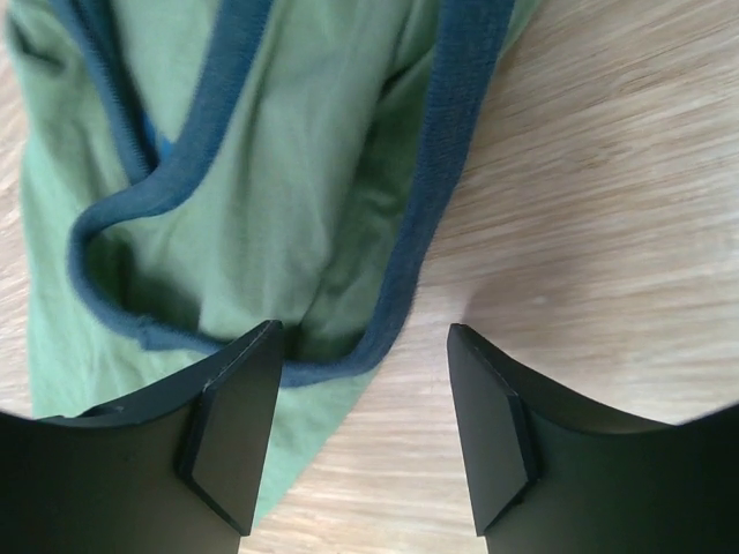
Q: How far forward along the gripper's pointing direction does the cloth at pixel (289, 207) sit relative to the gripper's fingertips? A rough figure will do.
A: 4 centimeters.
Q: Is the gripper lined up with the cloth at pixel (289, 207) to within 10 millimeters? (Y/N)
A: N.
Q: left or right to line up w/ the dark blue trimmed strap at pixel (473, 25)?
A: Right.
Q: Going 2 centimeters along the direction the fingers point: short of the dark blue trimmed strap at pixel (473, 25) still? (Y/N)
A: Y.
